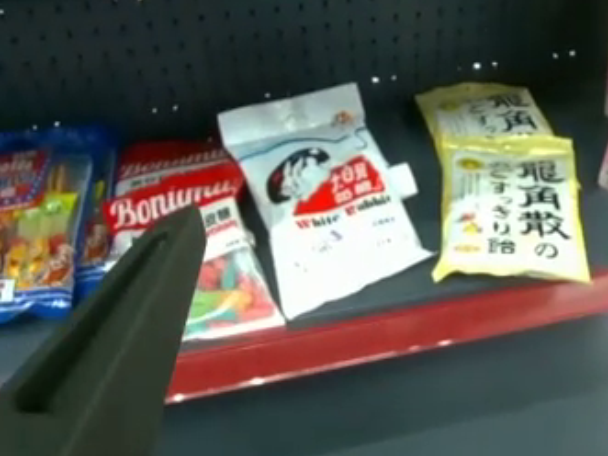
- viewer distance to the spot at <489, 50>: 659 mm
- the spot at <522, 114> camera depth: 622 mm
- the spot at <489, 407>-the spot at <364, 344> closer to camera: the spot at <364, 344>
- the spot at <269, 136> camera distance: 583 mm
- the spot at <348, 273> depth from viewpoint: 499 mm
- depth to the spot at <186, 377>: 486 mm
